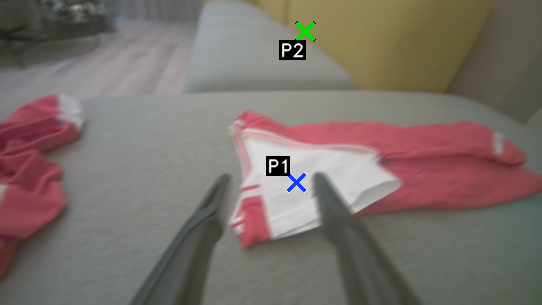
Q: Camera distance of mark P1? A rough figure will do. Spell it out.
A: twenty-one centimetres
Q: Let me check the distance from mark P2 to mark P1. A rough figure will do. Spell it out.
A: one hundred seventeen centimetres
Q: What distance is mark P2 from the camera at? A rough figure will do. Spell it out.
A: one hundred fifteen centimetres
